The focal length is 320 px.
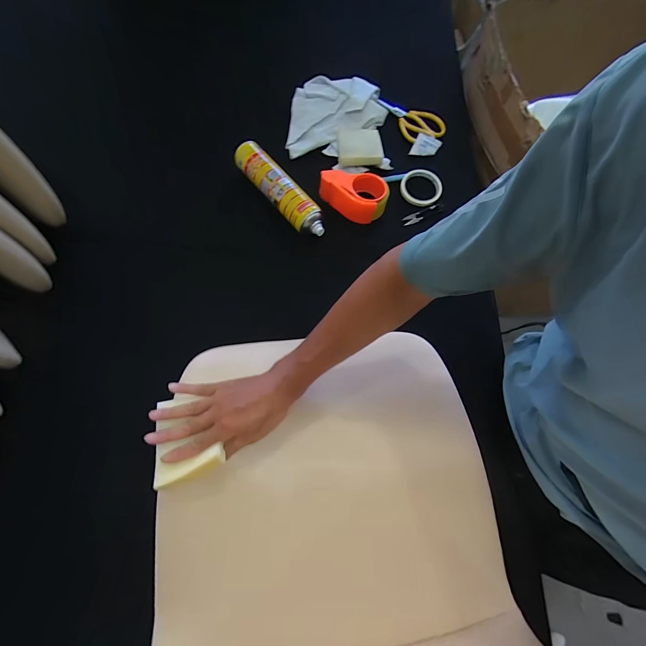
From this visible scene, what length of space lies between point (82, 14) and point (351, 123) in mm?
530

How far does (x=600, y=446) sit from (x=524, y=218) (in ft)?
0.73

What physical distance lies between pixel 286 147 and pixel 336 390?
607 mm

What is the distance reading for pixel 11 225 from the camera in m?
0.51

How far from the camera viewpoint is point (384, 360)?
1.738 feet

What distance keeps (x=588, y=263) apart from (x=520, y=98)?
74.9 centimetres

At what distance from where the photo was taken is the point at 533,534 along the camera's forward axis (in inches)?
18.94

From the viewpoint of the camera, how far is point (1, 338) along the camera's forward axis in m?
0.55

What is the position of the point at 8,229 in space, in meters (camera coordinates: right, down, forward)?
(-0.495, -0.147, 0.506)

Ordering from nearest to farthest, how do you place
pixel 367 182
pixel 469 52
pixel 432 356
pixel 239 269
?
pixel 432 356
pixel 367 182
pixel 239 269
pixel 469 52

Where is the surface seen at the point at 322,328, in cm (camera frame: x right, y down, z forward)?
(0.0, 0.7, 43.0)

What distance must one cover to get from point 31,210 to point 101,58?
0.31 m

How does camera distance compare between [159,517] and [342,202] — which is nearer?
[159,517]

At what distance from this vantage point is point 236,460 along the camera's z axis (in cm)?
45.3

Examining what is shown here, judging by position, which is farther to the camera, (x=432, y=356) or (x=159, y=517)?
(x=432, y=356)

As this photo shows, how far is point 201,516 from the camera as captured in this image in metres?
0.43

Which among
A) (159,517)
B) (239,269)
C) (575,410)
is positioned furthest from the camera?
(239,269)

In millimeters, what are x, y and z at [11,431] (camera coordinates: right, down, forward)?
(-506, 177, 522)

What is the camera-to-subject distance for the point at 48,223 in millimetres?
633

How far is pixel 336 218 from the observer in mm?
701

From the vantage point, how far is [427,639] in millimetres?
408

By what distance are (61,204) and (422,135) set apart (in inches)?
31.48

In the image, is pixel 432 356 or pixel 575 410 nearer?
pixel 575 410
